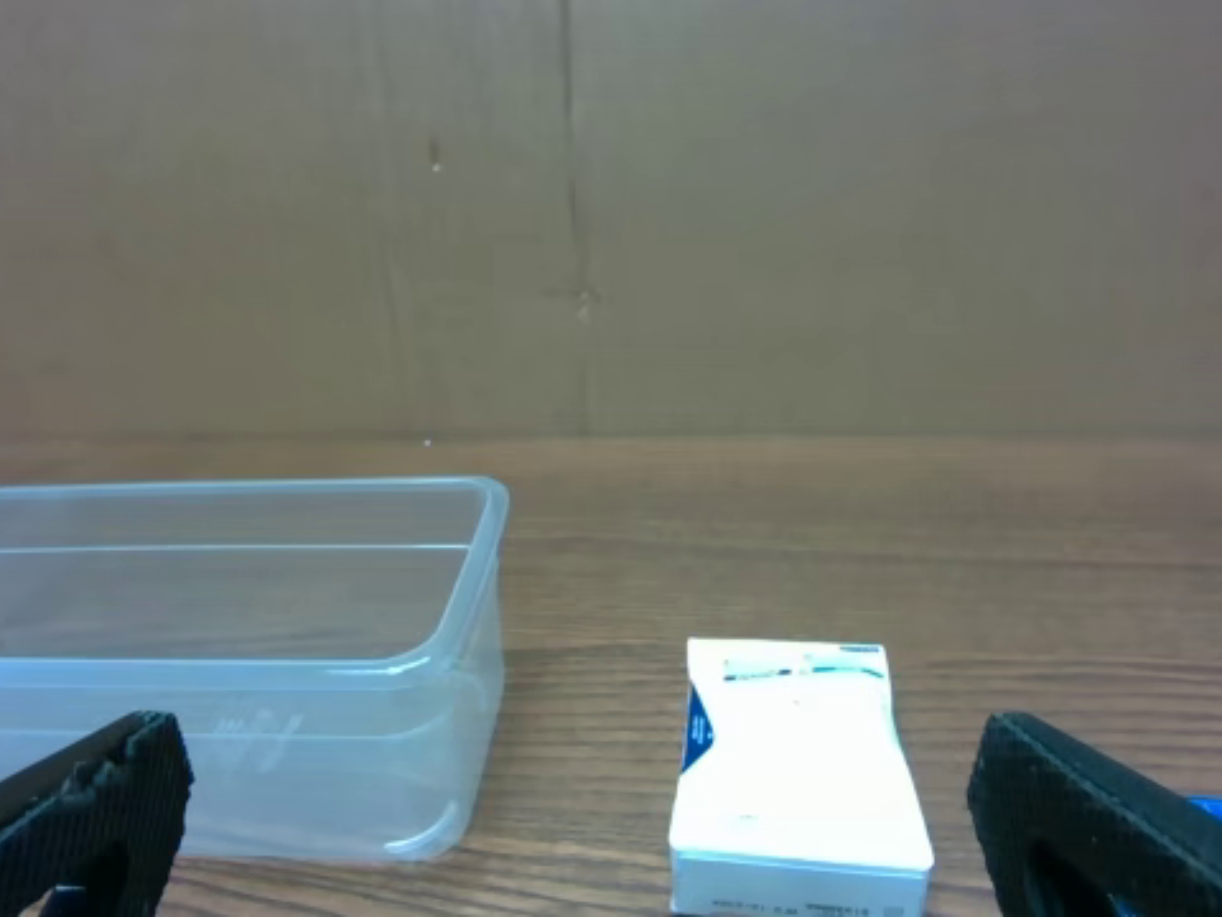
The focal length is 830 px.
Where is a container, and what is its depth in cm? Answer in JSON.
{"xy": [266, 607], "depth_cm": 41.0}
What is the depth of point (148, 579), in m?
0.413
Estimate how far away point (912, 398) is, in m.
0.594
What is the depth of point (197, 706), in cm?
26.5
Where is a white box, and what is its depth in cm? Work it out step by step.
Location: (798, 826)
Edge pixels: (681, 778), (910, 778)
Apparent size = 910 - 681 = 229 px
Actual size: about 7.5 cm
Depth = focal length * actual size / apparent size = 830 * 7.5 / 229 = 27.2 cm
